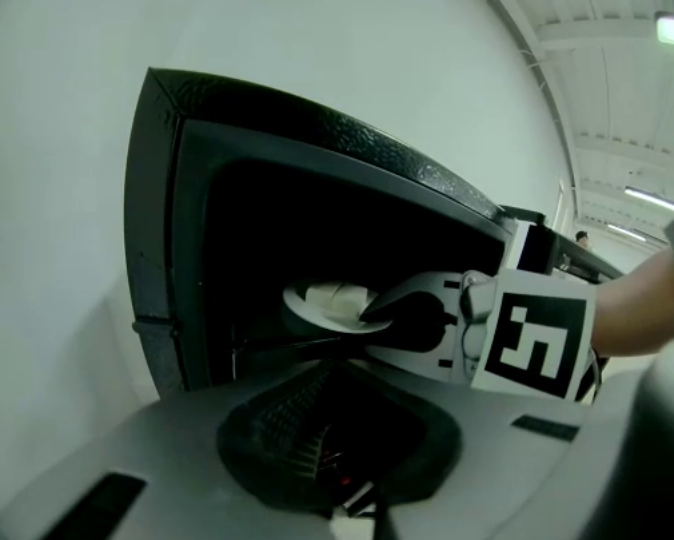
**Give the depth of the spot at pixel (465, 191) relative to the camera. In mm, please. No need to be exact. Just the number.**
135

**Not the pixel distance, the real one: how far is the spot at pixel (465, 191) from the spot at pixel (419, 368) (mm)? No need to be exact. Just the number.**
151

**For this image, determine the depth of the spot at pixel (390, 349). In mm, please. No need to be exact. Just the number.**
181

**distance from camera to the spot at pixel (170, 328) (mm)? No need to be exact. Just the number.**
75

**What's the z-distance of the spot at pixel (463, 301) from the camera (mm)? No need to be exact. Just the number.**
153

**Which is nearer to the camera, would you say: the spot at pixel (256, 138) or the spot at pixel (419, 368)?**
spot at pixel (256, 138)

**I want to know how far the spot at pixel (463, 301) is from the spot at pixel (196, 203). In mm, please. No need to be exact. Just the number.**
190

